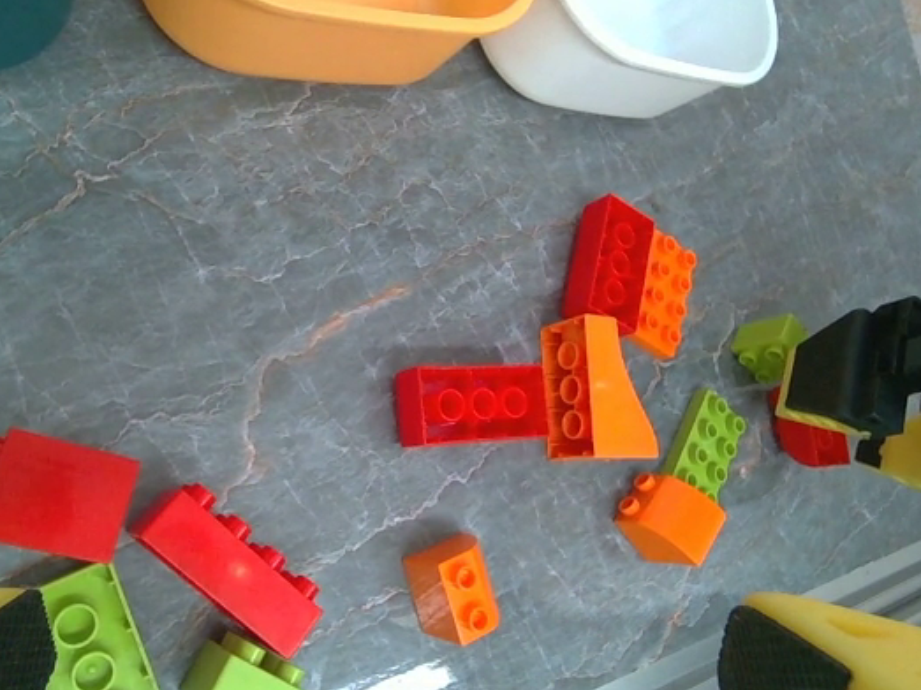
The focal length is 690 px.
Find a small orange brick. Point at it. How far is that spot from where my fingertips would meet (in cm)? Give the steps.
Where the fingertips would meet: pixel (385, 624), depth: about 9.4 cm
Small orange brick: pixel (449, 588), depth: about 25.7 cm
Ahead = object depth - fingertip depth = 25.7 - 9.4 = 16.3 cm
Right of the fingertips: about 2.6 cm
Down from the fingertips: about 4.7 cm
Total distance = sqrt(ahead^2 + right^2 + down^2) = sqrt(16.3^2 + 2.6^2 + 4.7^2) = 17.2 cm
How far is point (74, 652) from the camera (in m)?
0.213
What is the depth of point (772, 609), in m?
0.083
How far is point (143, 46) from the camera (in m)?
0.267
